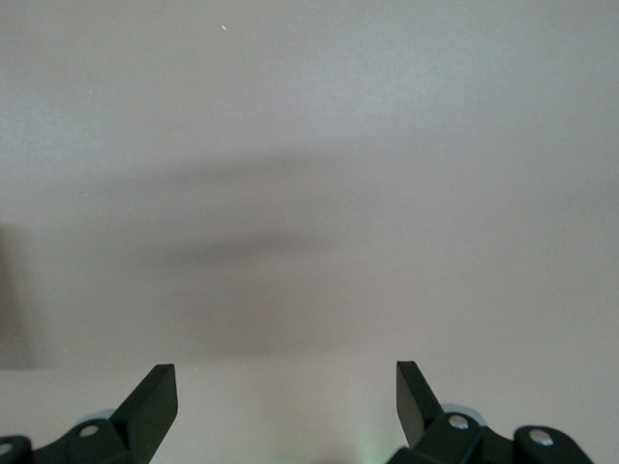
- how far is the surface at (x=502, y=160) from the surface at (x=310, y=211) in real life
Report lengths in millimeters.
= 272
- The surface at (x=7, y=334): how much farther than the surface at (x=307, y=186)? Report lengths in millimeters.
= 90
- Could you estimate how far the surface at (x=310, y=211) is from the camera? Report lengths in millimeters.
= 539
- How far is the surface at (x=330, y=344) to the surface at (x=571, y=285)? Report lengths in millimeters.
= 376
